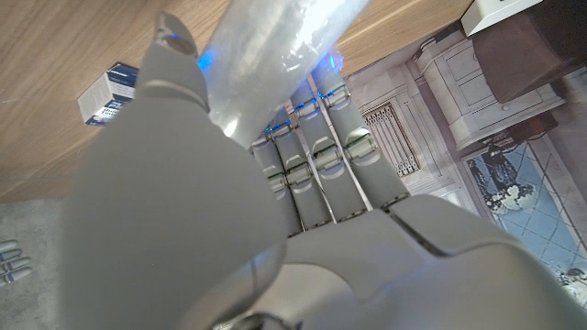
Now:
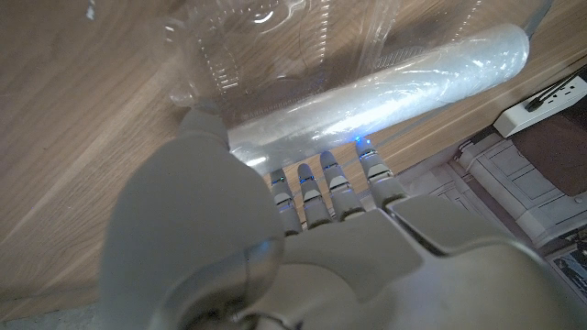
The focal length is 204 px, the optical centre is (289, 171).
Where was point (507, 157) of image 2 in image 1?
[462, 59]
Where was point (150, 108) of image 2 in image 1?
out of view
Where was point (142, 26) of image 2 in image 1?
out of view
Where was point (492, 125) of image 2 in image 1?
[460, 19]
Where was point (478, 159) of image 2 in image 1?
[435, 60]
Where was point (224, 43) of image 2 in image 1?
out of view
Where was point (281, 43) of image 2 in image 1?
out of view
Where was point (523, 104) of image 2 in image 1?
out of view
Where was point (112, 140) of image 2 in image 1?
out of view
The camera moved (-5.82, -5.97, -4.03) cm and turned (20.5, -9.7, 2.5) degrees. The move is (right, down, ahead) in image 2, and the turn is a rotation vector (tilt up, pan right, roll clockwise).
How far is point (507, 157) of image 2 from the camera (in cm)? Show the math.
Same point in image 1: (462, 59)
Lens distortion: small, but non-square pixels can throw off triangulation
Estimated depth ~ 51.8 cm
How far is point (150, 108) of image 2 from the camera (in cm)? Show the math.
Same point in image 1: out of view, so can't triangulate
Estimated depth ~ 17.4 cm
